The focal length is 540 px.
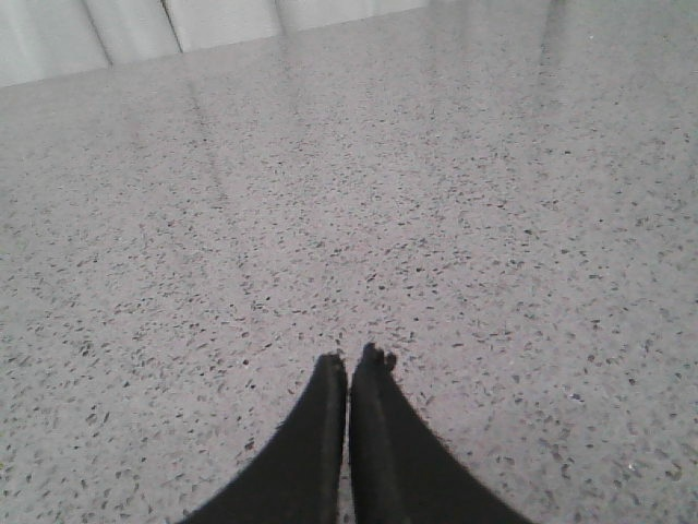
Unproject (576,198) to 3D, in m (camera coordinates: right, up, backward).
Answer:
(0.100, 0.019, -0.239)

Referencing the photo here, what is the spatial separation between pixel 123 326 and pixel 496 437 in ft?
0.474

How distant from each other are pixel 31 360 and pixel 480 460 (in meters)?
0.166

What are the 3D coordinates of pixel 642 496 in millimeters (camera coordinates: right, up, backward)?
(71, -62, -132)

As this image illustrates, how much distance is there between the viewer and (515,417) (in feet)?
0.505

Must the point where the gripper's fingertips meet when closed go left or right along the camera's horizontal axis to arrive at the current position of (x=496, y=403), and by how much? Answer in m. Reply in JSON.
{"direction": "right", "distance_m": 0.044}

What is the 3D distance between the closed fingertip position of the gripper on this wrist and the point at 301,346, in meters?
0.074

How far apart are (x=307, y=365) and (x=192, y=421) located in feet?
0.130

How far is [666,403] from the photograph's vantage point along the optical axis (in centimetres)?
15.1

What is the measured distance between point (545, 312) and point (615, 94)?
0.200 meters

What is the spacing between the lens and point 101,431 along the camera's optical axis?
17.1cm

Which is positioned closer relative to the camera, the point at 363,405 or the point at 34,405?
the point at 363,405

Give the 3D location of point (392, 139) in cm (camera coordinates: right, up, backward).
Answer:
(2.5, 6.0, -31.7)

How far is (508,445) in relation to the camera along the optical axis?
147mm

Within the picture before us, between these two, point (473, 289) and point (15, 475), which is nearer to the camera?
point (15, 475)

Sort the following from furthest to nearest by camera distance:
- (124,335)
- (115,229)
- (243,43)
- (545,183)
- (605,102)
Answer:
(243,43), (605,102), (115,229), (545,183), (124,335)

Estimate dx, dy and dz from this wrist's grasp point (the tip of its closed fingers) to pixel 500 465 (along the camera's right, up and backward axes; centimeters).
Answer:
(4.0, -2.6, -2.7)

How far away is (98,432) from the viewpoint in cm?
17.1

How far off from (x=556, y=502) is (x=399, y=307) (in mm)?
82

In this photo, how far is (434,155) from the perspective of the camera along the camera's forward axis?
292mm

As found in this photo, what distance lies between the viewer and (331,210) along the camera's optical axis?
261mm

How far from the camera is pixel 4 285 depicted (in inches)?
9.77

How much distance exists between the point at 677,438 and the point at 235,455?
121mm

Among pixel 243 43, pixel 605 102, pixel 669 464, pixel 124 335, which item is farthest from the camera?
pixel 243 43

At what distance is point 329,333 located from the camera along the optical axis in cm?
19.2

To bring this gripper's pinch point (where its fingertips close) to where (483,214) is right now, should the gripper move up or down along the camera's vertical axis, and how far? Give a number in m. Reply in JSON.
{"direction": "up", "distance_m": 0.045}

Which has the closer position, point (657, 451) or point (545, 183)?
point (657, 451)
